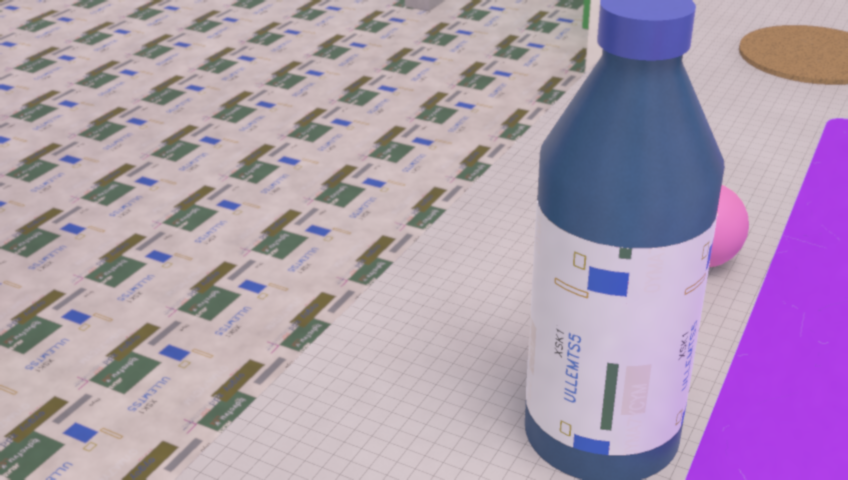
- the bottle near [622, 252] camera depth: 347 mm
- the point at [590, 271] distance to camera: 355 mm
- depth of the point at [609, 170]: 338 mm
